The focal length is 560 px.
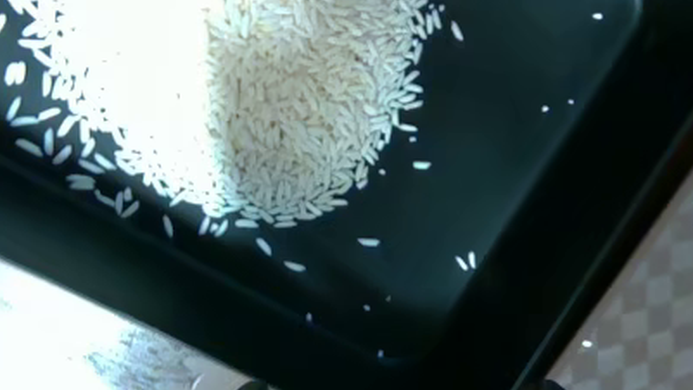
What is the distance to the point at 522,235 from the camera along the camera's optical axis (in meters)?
0.198

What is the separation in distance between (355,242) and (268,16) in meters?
0.077

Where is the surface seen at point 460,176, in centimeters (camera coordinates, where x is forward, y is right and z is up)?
(19.5, 4.0, 0.6)

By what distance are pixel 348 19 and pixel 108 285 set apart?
0.338 feet

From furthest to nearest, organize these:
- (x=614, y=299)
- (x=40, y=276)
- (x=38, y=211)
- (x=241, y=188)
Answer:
(x=614, y=299)
(x=241, y=188)
(x=38, y=211)
(x=40, y=276)

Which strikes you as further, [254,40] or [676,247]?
[676,247]

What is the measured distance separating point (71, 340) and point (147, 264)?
0.038 m

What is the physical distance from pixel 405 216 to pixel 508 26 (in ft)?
0.244

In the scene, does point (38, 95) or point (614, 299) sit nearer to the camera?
point (38, 95)

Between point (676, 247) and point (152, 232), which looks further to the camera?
point (676, 247)

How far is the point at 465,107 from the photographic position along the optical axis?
0.628 feet

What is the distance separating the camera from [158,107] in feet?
0.558

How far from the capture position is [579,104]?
7.89 inches

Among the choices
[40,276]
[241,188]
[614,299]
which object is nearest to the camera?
[40,276]

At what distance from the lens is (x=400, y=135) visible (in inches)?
7.40

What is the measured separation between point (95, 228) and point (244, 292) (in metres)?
0.048

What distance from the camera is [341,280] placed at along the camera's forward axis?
19.2 cm

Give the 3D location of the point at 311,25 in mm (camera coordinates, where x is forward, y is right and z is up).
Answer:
(174, -10, 52)

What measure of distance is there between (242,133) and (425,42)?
0.066m

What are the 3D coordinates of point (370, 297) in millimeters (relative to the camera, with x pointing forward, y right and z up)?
(196, 9, -36)

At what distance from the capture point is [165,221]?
0.176 meters

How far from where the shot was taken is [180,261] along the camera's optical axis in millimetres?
178

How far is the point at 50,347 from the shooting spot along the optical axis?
17.8 centimetres
